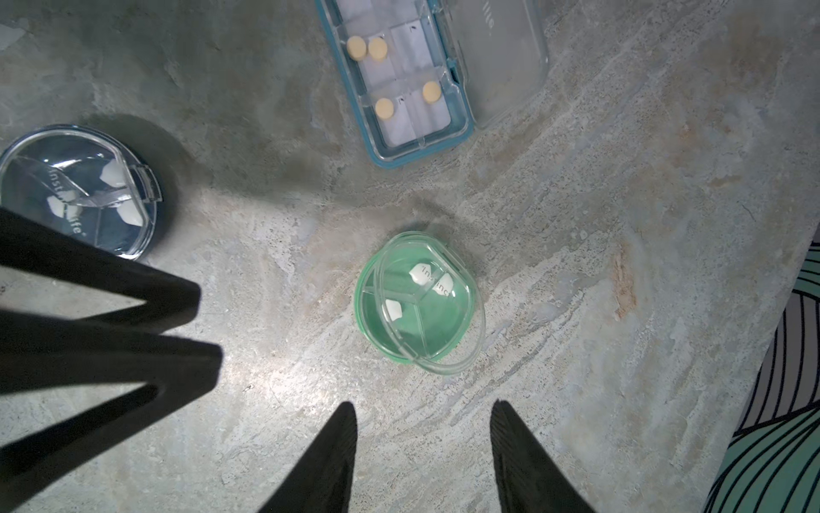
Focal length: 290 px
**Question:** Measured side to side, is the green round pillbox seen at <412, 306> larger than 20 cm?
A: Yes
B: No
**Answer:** B

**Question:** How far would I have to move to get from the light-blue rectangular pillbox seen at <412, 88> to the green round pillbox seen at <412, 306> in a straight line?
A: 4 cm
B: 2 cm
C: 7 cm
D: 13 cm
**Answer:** D

